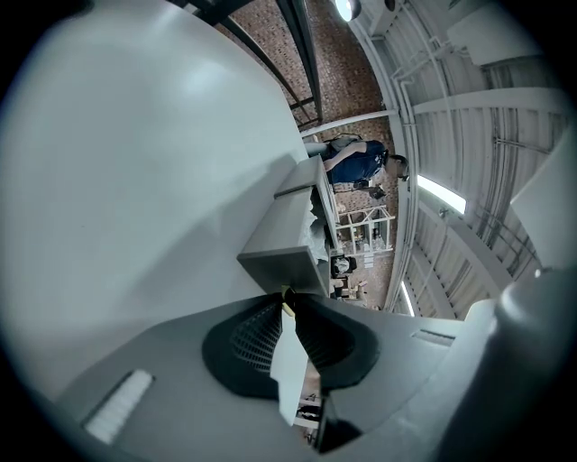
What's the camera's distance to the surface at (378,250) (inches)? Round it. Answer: about 124 inches
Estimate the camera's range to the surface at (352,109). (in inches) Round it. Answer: about 80 inches
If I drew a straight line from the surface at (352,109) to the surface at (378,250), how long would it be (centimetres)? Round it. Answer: about 333 centimetres
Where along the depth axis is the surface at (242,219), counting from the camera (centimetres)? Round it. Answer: about 12 centimetres
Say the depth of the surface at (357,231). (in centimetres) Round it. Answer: about 310 centimetres
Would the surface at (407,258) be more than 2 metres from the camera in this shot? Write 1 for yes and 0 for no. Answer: 1
